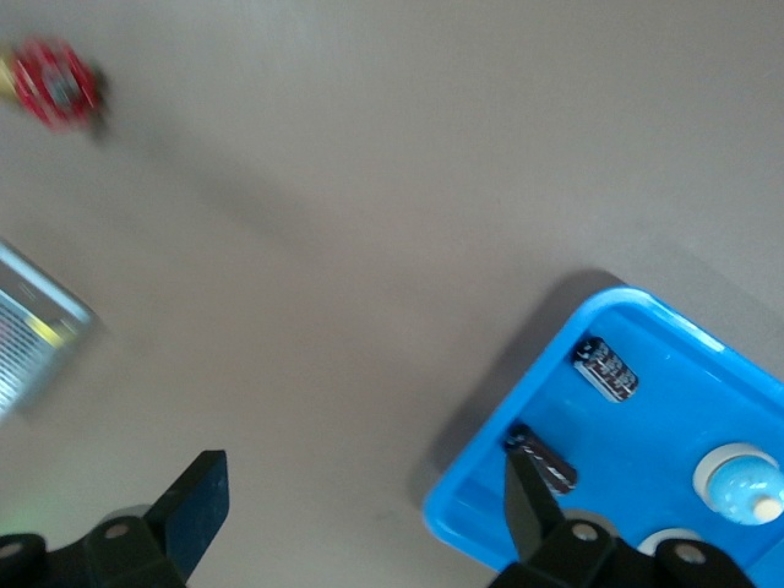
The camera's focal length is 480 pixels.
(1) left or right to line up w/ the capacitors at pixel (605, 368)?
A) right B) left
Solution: A
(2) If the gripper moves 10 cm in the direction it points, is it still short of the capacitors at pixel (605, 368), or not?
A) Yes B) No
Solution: A
